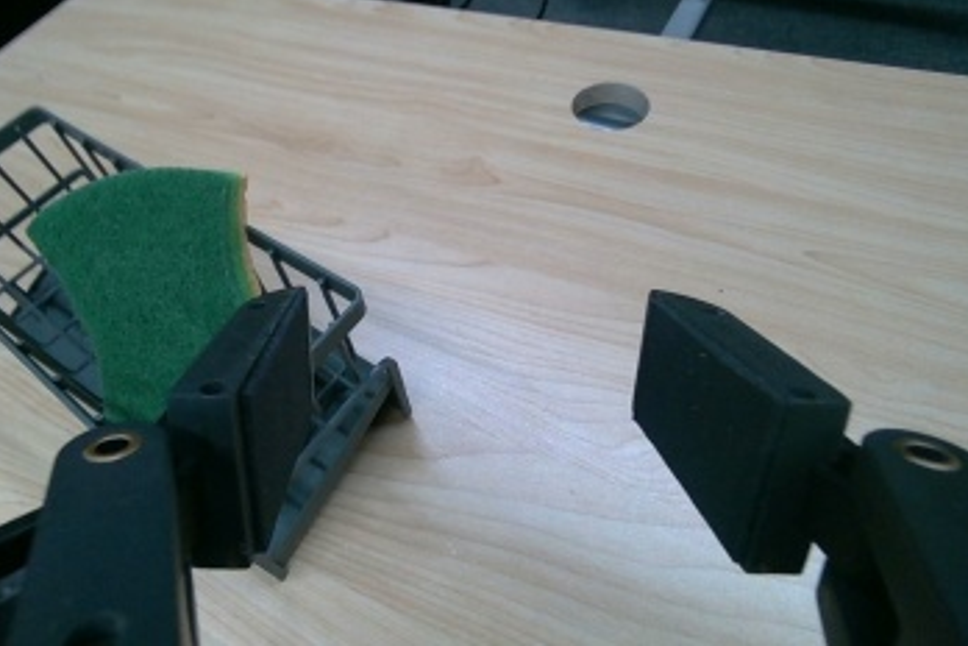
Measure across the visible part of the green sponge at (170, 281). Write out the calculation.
True size ≈ 6.4 cm
Edges: (82, 319), (246, 250)
Size in pixels = √((246 − 82)² + (319 − 250)²) = 178 px
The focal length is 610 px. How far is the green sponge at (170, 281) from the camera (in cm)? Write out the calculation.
Depth = focal length × true size ÷ size in pixels = 610 × 6.4 ÷ 178 = 21.9 cm
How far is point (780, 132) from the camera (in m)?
0.364
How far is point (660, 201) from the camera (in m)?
0.346
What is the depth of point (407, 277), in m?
0.342
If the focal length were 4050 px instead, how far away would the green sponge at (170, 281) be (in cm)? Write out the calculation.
Depth = focal length × true size ÷ size in pixels = 4050 × 6.4 ÷ 178 = 145.6 cm
